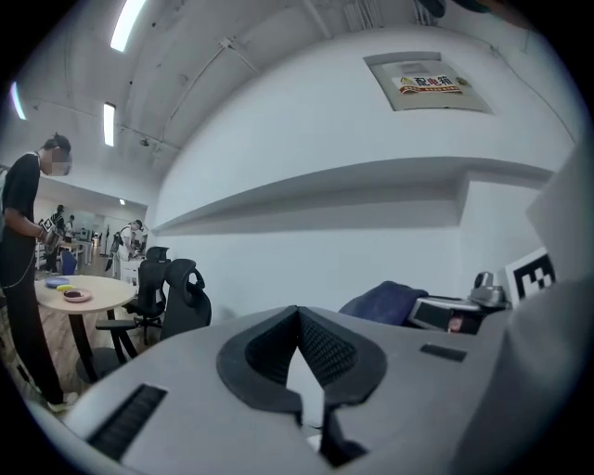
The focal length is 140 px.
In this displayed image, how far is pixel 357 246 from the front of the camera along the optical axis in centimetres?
47.9

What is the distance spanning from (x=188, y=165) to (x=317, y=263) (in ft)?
5.841

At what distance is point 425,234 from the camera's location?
365 millimetres

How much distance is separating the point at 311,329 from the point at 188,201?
4.442 feet

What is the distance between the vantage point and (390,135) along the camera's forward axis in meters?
0.307

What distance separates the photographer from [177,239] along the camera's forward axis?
4.966 feet

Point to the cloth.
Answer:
(385, 301)

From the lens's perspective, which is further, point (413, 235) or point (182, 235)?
point (182, 235)

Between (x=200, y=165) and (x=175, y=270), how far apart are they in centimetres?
97.2

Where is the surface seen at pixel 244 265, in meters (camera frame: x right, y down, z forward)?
(-0.296, 0.165, 0.762)

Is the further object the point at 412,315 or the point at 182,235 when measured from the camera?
the point at 182,235

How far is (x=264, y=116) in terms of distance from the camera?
64.4 centimetres

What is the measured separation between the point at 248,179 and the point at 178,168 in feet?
6.657

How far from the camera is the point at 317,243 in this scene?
557mm

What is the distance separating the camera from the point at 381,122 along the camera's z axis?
1.055 ft

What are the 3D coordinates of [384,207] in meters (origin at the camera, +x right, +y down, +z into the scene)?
(0.312, -0.105, 0.444)

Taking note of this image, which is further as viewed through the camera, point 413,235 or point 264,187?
point 264,187

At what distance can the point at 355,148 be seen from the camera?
1.177ft
